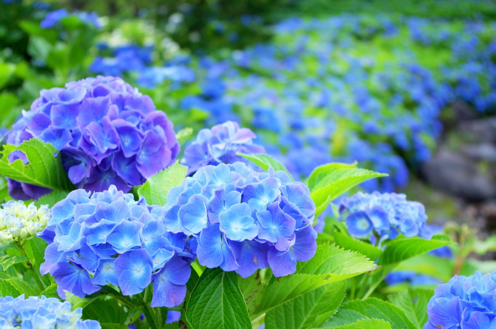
How long do you think the hydrangea floret at (97,134) is in cm? 17.0 cm
What's the z-distance of the hydrangea floret at (97,134) from the camera in cm? 60.2 cm
